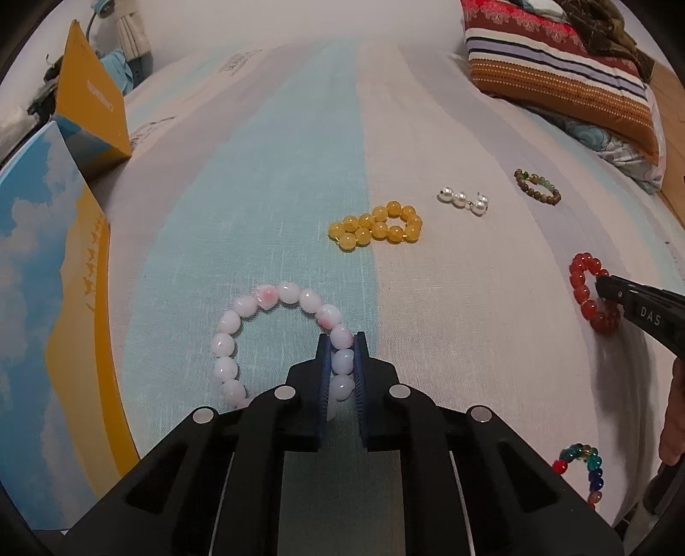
- Of the point at 129,252 and the point at 479,436, is the latter farther from the camera?
A) Yes
B) No
- B)
- Need depth of the point at 160,366 from the camera.
A) 4.3 inches
B) 1.0 inches
C) 2.0 inches
- A)
- what depth is the point at 394,71 at
A) 1.9 inches
B) 8.9 inches
C) 19.3 inches
D) 4.1 inches
- C)
